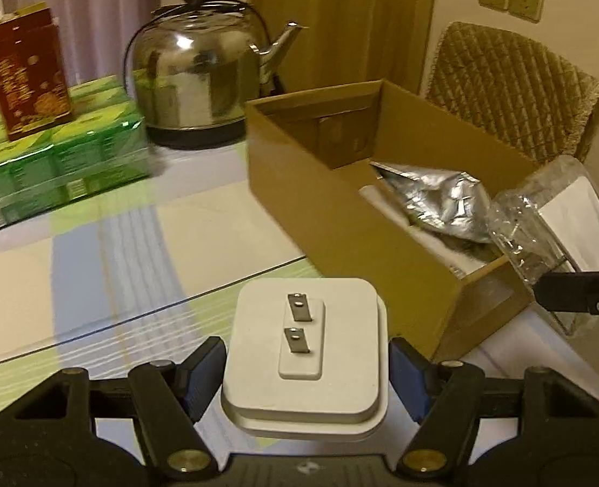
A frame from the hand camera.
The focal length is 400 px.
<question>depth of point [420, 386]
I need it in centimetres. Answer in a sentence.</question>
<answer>The distance from the camera to point [420, 386] is 10.6 centimetres.</answer>
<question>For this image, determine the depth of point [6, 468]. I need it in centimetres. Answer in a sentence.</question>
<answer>Along the camera's viewing axis, point [6, 468] is 4.7 centimetres out.</answer>
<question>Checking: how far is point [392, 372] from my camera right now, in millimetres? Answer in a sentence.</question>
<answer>The depth of point [392, 372] is 130 millimetres.</answer>
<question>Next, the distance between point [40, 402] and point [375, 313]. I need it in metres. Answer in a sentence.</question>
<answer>Measured point to point, point [40, 402] and point [375, 313] are 0.112 metres apart.</answer>
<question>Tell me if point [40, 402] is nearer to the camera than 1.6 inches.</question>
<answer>No.</answer>
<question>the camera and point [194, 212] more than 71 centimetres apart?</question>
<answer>No.</answer>
